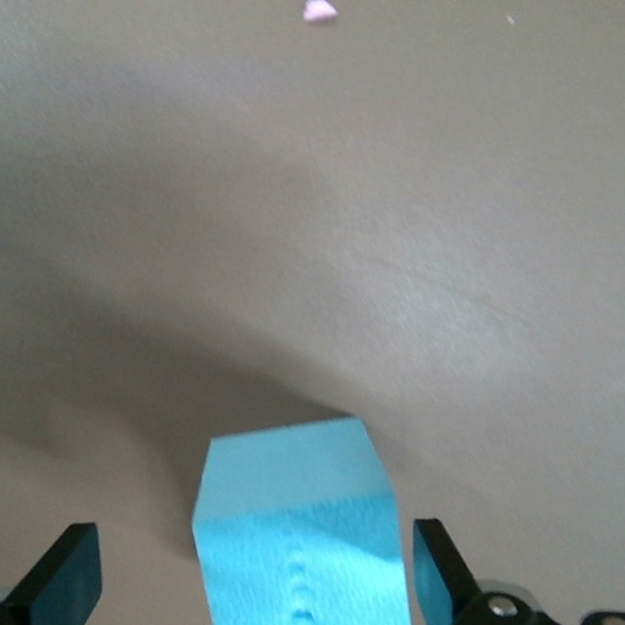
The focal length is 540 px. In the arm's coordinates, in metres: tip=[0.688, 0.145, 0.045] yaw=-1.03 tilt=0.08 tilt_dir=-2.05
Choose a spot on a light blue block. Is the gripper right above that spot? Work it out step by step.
Light blue block: pixel (294, 531)
Where the gripper would land: (257, 527)
Offset right in the image ≈ 0.010 m
Offset up in the image ≈ 0.005 m
Image right, in the arm's axes = (cos(yaw), sin(yaw)) = (cos(-1.03), sin(-1.03)) = (0.515, -0.857)
Image up, in the arm's axes = (-sin(yaw), cos(yaw)) = (0.857, 0.515)
Move = offset right * image right + offset up * image up = 0.010 * (0.515, -0.857) + 0.005 * (0.857, 0.515) = (0.009, -0.006) m
Target = tip + move = (0.688, 0.145) + (0.009, -0.006) = (0.697, 0.139) m
Distance to move = sqrt(0.009^2 + (-0.006)^2) = 0.011 m
Lined up (within 0.02 m)? 0.011 < 0.02, so yes
